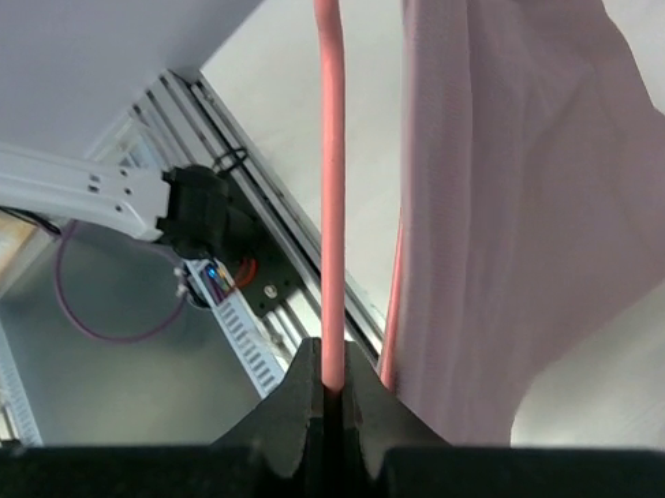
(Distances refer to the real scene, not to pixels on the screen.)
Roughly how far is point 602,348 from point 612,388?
0.113 feet

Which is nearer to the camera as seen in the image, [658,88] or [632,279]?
[632,279]

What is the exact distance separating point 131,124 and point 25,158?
357 mm

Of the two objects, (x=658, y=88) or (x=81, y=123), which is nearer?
(x=658, y=88)

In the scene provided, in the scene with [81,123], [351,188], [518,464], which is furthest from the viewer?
[81,123]

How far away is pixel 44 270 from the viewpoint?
825 mm

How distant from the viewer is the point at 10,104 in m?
0.706

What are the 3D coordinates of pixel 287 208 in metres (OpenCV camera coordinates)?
(-0.054, -0.048, 0.646)

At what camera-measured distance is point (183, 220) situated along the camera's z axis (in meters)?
0.530

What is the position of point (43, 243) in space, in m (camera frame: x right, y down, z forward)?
(-0.454, -0.008, 0.840)

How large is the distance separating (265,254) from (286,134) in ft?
0.506

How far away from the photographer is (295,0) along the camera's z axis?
2.347 feet

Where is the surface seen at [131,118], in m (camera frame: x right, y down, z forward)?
(-0.297, -0.193, 0.805)

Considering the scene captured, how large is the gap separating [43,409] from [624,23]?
86.2 cm

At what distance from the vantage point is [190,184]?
0.539 m

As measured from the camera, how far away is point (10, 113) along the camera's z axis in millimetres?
715

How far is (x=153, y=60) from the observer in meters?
0.776

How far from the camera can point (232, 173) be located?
2.253 feet

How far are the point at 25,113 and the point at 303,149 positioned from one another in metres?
0.389

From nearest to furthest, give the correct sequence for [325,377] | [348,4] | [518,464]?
1. [518,464]
2. [325,377]
3. [348,4]

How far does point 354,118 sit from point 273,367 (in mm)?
302

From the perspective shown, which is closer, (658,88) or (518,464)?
(518,464)

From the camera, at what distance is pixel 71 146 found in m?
0.801
